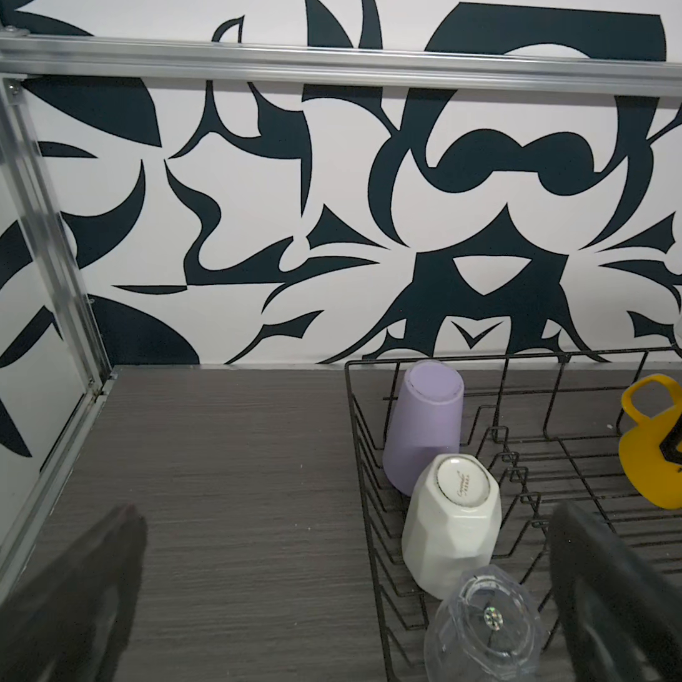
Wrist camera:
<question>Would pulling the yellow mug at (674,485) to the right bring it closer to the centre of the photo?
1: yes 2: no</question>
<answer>2</answer>
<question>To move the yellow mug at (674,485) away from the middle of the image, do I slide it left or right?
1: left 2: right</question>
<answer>2</answer>
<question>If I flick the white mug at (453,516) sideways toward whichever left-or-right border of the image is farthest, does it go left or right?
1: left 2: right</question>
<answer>1</answer>
